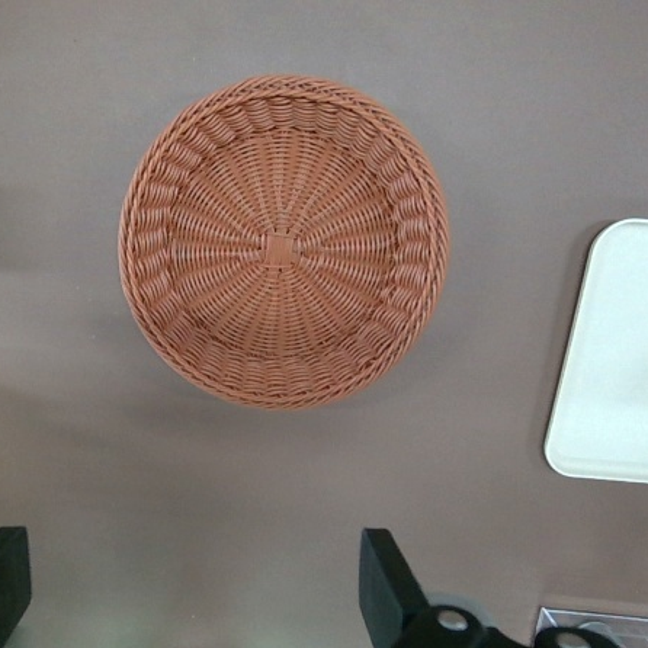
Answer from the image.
Left/right offset of the basket @ (284,241) with respect to the end effector (centimeters)? Roughly is fine. Reply in plain English.
The side-to-side move that centers the gripper on the basket @ (284,241) is 6 centimetres right.
How far should the fingers shift up or down, in the wrist frame, to be in line with the basket @ (284,241) (centimeters)? Roughly is fine. Reply in plain English.
In the eye-in-hand camera, the up/down gap between the gripper's aim and the basket @ (284,241) is 10 centimetres up.
How far forward, along the gripper's axis, is the basket @ (284,241) from the tips of the jaws (centimeters)? Roughly is fine. Reply in plain English.
The forward distance from the fingertips along the gripper's pointing direction to the basket @ (284,241) is 40 centimetres.
